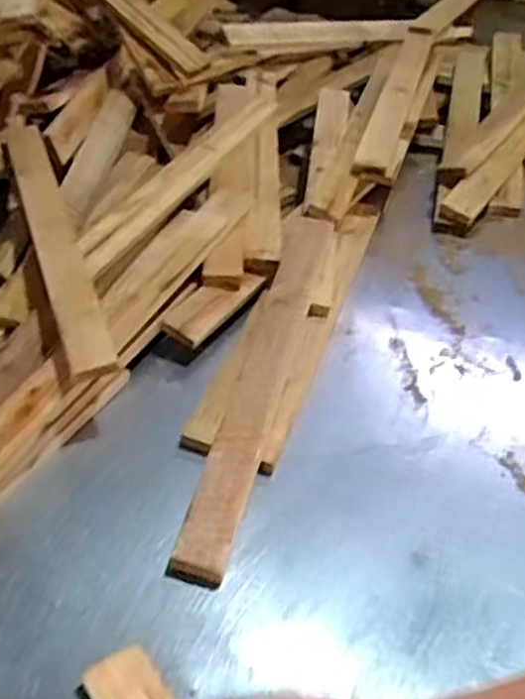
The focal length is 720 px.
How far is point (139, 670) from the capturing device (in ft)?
1.907

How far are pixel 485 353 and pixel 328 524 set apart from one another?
0.331m

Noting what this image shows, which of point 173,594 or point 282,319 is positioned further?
point 282,319

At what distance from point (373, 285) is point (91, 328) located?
0.409 meters

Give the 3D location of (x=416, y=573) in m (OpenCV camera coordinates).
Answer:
(0.140, 0.204, 0.675)

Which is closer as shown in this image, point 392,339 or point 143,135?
point 392,339

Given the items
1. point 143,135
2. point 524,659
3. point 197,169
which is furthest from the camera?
point 143,135

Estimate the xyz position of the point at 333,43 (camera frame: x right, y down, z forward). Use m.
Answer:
(0.147, -0.630, 1.466)

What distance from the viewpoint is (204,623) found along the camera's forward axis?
0.636m

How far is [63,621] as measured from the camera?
636 millimetres

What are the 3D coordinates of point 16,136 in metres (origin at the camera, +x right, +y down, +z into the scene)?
(-0.363, -0.315, 1.041)

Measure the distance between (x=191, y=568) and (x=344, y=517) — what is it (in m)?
0.163

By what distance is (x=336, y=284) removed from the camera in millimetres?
954

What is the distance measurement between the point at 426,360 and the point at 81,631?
49.7 centimetres

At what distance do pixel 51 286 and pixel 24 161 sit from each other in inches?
10.94

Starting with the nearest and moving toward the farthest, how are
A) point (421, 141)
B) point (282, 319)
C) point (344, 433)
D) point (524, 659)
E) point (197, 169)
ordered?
point (524, 659)
point (344, 433)
point (282, 319)
point (197, 169)
point (421, 141)

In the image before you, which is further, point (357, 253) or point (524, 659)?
point (357, 253)

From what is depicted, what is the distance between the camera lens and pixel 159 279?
0.893 meters

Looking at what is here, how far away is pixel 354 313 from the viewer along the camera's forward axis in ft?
3.088

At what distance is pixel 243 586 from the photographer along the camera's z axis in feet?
2.150

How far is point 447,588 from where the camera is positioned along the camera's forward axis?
0.662 meters

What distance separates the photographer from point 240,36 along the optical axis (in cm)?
138.7

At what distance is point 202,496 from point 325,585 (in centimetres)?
13.8
